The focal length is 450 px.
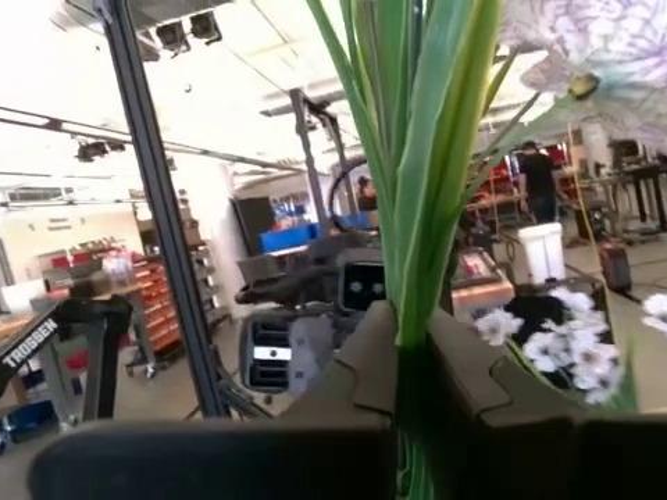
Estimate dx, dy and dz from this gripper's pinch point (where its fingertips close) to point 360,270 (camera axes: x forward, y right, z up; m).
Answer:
(0.256, 0.007, 0.001)

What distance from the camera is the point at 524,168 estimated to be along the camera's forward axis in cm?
449.7

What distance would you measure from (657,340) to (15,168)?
5534mm

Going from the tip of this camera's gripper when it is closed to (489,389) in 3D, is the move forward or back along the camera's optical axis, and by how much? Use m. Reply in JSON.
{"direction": "back", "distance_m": 0.045}

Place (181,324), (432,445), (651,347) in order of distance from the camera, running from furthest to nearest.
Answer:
(651,347) → (181,324) → (432,445)

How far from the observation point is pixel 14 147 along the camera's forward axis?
170.65 inches

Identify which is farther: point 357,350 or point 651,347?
point 651,347

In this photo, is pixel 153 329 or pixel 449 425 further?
pixel 153 329

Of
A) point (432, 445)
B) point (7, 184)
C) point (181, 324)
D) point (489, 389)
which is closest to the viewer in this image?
point (489, 389)

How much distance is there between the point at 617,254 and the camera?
3.944m

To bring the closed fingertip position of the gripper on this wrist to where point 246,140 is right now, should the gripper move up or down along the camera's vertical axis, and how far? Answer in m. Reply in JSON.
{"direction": "up", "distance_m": 1.182}

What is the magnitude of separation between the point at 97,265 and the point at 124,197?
914 mm

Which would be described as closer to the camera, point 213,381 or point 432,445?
point 432,445

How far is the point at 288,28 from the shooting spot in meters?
3.843

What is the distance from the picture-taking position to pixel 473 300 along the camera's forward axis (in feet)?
6.147

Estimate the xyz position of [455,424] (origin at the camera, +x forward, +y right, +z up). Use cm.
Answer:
(7.1, 2.0, -2.8)

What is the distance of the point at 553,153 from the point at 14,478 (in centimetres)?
518.6

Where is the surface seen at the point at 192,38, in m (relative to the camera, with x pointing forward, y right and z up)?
(3.334, -1.039, 1.569)

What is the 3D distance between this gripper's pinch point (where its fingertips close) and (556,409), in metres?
0.054

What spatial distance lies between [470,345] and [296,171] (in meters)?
4.945

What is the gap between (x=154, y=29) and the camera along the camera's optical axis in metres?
3.199

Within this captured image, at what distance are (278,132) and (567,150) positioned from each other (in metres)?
3.047

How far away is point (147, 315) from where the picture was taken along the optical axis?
4.437 m

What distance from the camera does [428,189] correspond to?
0.089 m

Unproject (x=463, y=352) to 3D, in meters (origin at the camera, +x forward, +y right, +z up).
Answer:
(0.075, 0.022, -0.017)

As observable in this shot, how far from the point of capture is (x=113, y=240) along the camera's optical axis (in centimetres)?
478.7

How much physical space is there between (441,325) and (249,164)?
16.092ft
